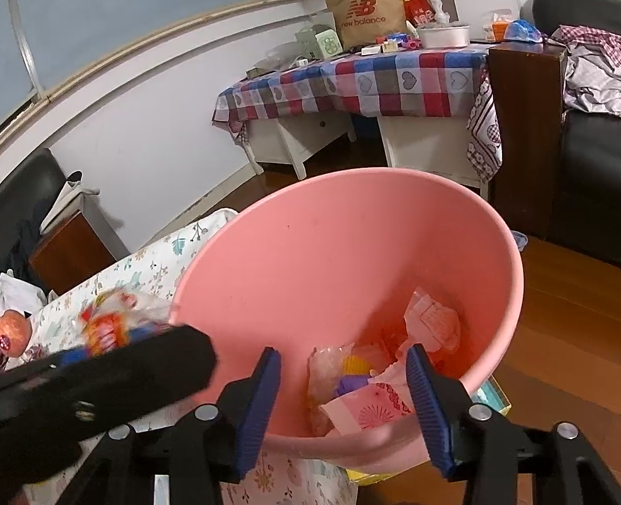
Operator: Out of the spot at pixel x=388, y=359 and the spot at pixel x=407, y=205, which one is the farther away?
Robot: the spot at pixel x=388, y=359
Operator: What's the z-distance of the spot at pixel x=158, y=112 from the camera? Round it.
Robot: roughly 127 centimetres
Operator: If I'm looking through this camera, how far away is the spot at pixel x=100, y=154? Round it.
Robot: roughly 113 centimetres
